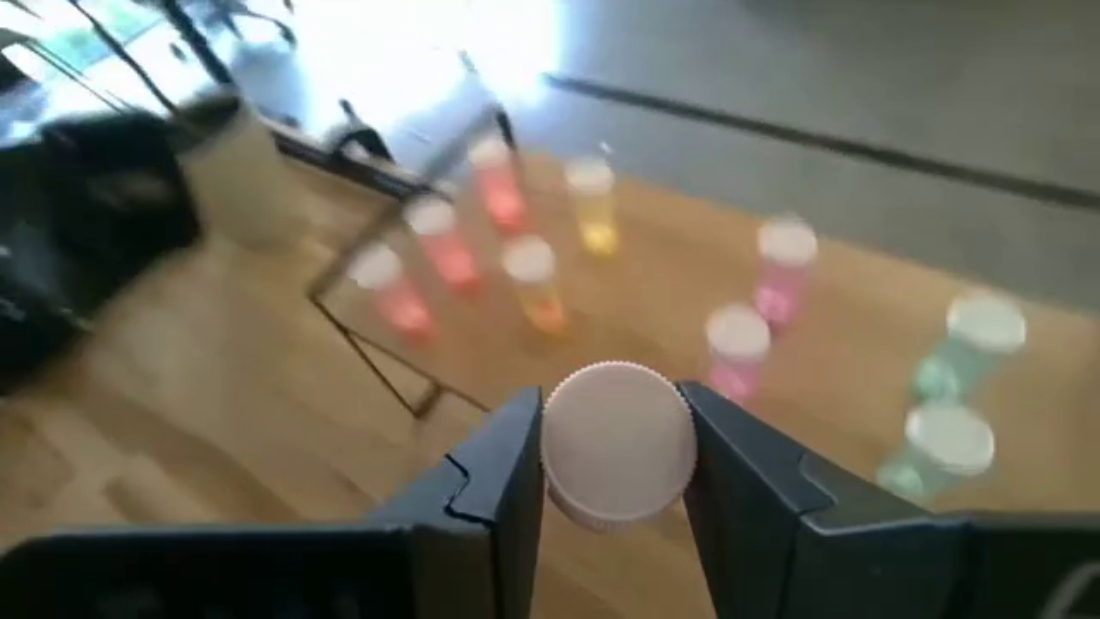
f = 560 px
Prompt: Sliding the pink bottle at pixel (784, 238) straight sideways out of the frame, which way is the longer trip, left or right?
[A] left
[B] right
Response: [A]

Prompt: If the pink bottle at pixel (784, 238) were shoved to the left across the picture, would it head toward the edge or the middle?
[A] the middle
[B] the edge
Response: [A]

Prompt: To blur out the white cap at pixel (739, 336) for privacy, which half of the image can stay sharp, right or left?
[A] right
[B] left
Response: [B]

